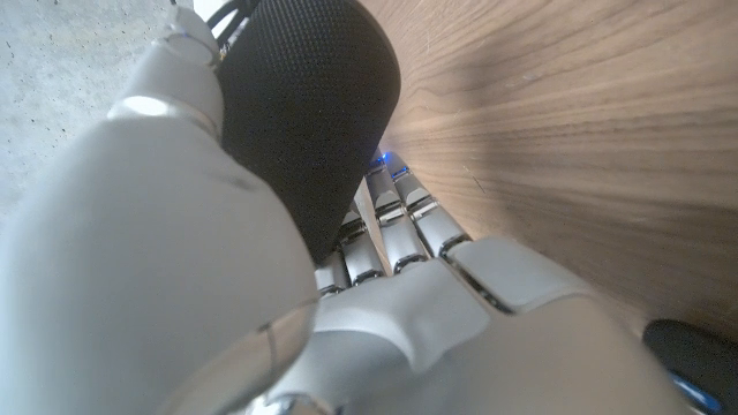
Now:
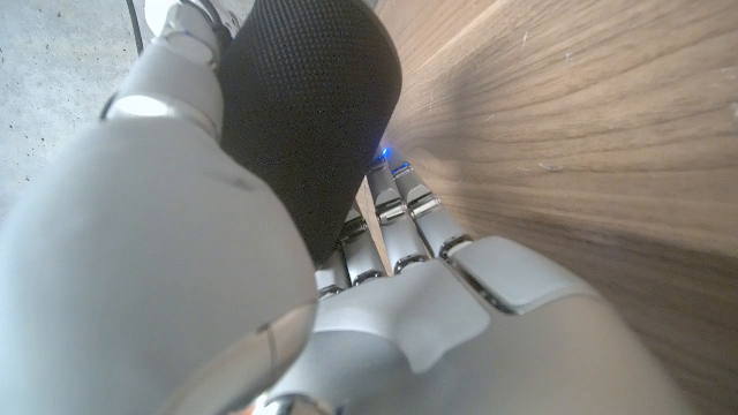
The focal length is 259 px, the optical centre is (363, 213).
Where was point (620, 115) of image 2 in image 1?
[587, 17]
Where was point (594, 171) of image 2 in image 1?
[568, 73]
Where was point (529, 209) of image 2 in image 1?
[518, 122]
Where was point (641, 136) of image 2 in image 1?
[602, 32]
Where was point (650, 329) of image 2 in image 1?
[611, 196]
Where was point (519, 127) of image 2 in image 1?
[507, 48]
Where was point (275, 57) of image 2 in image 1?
moved
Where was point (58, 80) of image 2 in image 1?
[66, 70]
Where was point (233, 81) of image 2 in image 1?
moved
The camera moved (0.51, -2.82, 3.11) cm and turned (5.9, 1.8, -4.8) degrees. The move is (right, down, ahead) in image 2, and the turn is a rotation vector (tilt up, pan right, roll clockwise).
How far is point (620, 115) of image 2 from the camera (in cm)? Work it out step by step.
Same point in image 1: (587, 17)
Lens distortion: small, but non-square pixels can throw off triangulation
Depth by eye ≈ 10.8 cm
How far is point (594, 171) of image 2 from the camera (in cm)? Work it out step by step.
Same point in image 1: (568, 73)
Lens distortion: small, but non-square pixels can throw off triangulation
Depth by eye ≈ 12.1 cm
